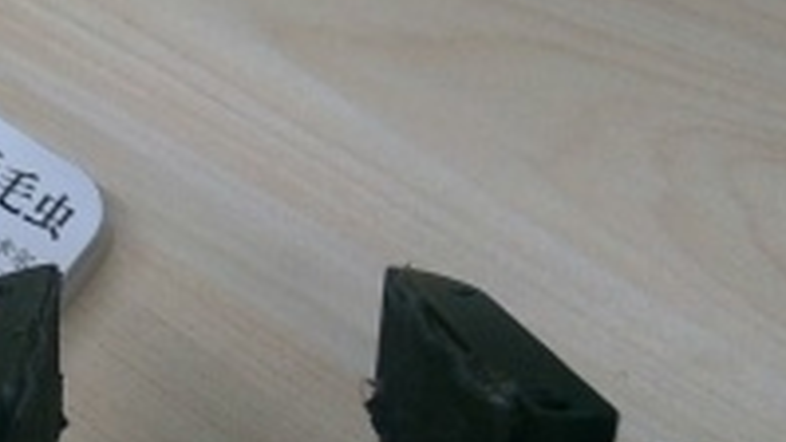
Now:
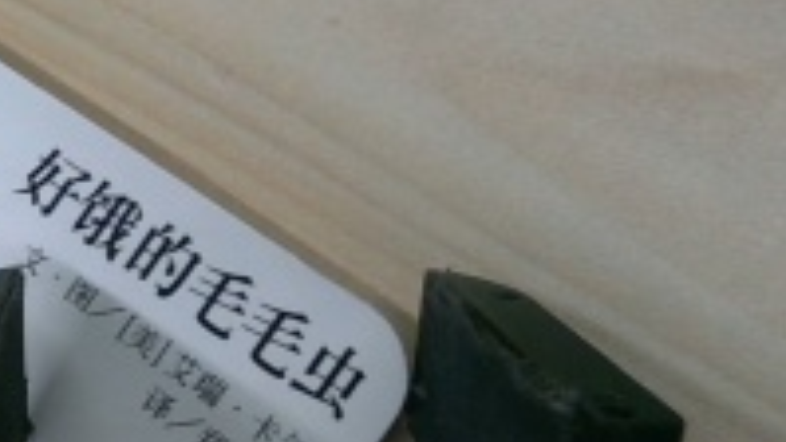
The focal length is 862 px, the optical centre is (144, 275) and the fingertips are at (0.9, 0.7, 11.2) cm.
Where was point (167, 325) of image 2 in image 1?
out of view
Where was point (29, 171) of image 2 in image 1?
out of view
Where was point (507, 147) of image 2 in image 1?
[313, 78]
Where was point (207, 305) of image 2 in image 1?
out of view
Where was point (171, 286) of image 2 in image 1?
out of view
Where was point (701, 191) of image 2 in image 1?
[465, 112]
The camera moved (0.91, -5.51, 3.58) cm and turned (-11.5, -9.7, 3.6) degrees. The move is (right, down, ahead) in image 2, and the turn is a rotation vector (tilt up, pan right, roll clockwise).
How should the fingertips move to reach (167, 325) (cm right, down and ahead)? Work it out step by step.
In image 1: out of view, so can't triangulate
Depth ≈ 12.1 cm
Right of the camera = (x - centre x) * depth / focal length = (167 - 144) * 12.1 / 862 = 0.3 cm
Down from the camera = (y - centre y) * depth / focal length = (325 - 275) * 12.1 / 862 = 0.7 cm
From the fingertips = (right, down, depth) - fingertips = (0.3, 0.7, 12.1) - (0.9, 0.7, 11.2) = (-0.6, 0.0, 0.9) cm
Is that point where the fingertips would close? maybe
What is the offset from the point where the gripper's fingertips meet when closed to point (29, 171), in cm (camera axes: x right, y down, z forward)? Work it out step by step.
In image 1: out of view, so can't triangulate
Depth ≈ 13.2 cm
Right of the camera = (x - centre x) * depth / focal length = (29 - 144) * 13.2 / 862 = -1.8 cm
Down from the camera = (y - centre y) * depth / focal length = (171 - 275) * 13.2 / 862 = -1.6 cm
From the fingertips = (right, down, depth) - fingertips = (-1.8, -1.6, 13.2) - (0.9, 0.7, 11.2) = (-2.7, -2.3, 2.0) cm
Is that point where the fingertips would close? no
